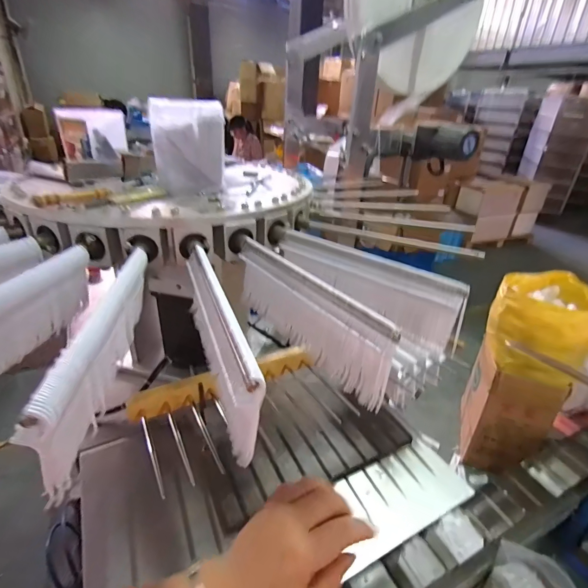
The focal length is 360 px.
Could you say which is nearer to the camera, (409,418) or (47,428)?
(47,428)

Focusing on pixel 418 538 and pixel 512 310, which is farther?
pixel 512 310

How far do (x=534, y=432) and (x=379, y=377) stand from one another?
5.402 feet

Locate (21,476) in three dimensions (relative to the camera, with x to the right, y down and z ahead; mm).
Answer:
(-1083, 724, 1424)

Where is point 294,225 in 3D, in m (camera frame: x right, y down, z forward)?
(0.001, -0.090, 0.471)

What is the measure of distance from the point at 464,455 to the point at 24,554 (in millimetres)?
1771

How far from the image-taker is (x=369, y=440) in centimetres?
54.9

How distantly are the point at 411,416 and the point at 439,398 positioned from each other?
0.636 feet

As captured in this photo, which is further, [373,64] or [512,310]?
[512,310]

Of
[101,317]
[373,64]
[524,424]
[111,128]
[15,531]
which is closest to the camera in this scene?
[101,317]

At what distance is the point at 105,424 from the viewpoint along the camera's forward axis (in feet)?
1.787

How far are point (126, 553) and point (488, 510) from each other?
1261mm

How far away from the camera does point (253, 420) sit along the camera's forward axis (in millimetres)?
217

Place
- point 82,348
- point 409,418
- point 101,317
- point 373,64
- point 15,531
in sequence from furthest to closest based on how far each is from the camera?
1. point 409,418
2. point 15,531
3. point 373,64
4. point 101,317
5. point 82,348

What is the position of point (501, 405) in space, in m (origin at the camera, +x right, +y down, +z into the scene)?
(0.854, 0.459, 1.476)

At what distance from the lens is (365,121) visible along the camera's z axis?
795 millimetres

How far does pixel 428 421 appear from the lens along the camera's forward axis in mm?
2053

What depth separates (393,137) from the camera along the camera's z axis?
90.0cm

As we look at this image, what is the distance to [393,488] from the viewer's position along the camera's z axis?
0.506 metres

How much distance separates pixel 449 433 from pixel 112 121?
210.1cm

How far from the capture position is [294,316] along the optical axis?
346 mm

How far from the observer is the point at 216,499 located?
0.461m

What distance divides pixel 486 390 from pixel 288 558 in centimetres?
150.0
